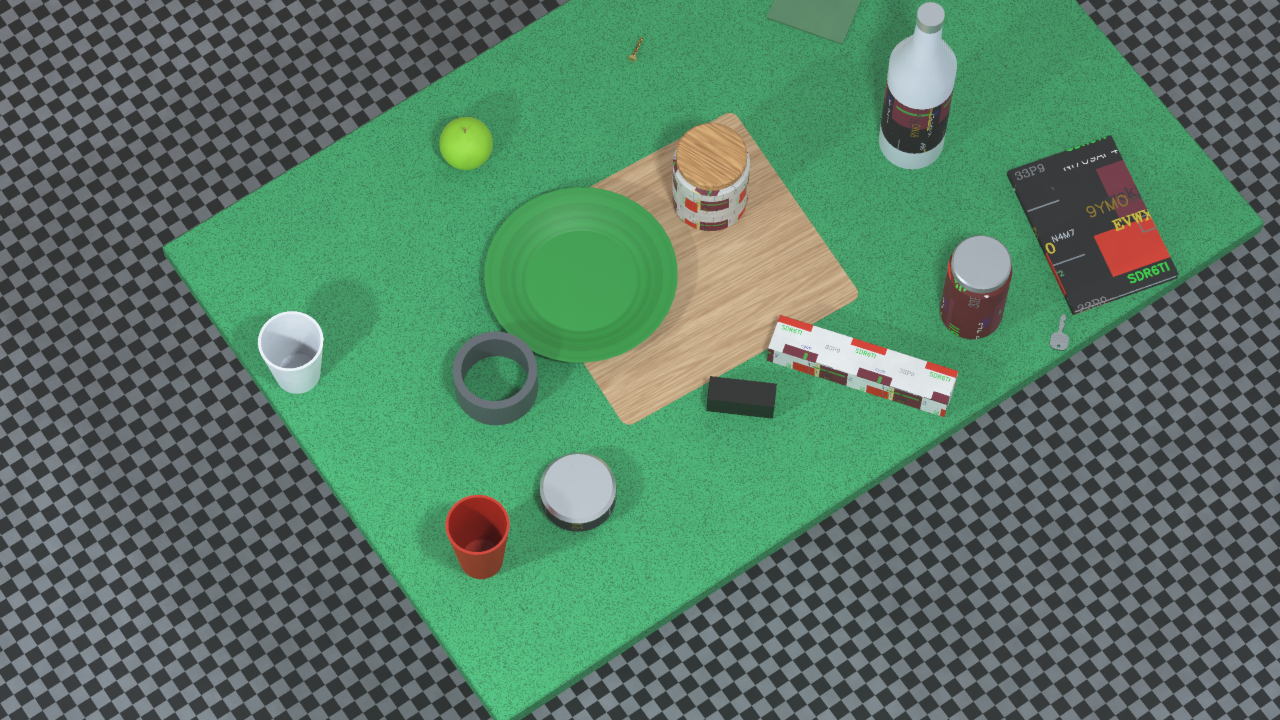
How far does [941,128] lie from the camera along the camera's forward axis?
157.75 inches

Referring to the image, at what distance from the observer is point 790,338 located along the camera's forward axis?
12.949 feet

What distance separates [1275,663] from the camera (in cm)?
474.3

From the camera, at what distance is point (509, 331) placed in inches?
156.18

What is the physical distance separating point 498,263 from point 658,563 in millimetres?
404

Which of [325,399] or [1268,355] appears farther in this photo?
[1268,355]

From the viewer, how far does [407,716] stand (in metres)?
4.71

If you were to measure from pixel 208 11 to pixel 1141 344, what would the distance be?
1.45 m

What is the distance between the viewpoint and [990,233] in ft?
13.26

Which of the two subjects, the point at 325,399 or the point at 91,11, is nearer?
the point at 325,399

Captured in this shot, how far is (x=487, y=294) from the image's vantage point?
13.076ft

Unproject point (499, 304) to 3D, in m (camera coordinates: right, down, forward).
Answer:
(-0.160, -0.063, 3.984)

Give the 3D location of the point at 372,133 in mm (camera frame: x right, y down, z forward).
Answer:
(-313, -265, 4093)

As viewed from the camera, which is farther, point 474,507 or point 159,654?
point 159,654

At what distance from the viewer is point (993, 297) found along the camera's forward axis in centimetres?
388.3

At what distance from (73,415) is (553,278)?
1.13m

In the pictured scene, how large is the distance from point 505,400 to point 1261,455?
140.0cm
